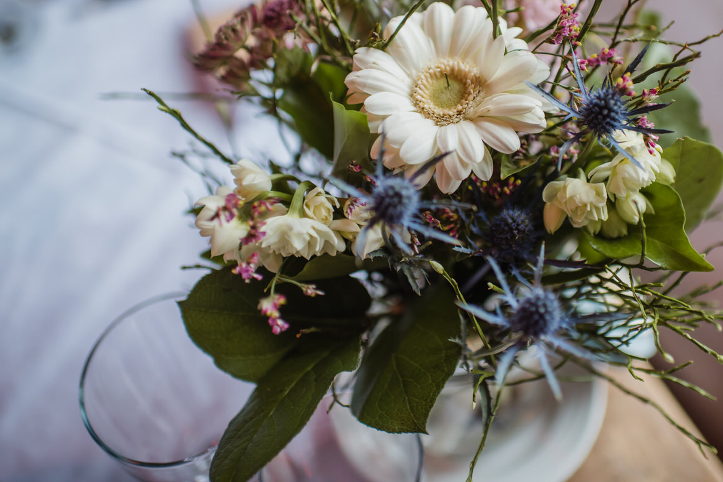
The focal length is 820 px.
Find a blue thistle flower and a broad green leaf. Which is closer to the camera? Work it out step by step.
Blue thistle flower: at (533, 323), depth ≈ 30.2 cm
Broad green leaf: at (249, 329), depth ≈ 37.1 cm
Depths: 30.2 < 37.1
Closer to the camera: blue thistle flower
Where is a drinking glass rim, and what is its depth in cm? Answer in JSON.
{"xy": [83, 388], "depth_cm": 40.5}
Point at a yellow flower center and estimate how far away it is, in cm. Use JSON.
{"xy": [446, 91], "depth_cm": 34.6}
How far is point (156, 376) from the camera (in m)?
0.447
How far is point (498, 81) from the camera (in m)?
0.334
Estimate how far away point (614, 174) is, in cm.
32.9
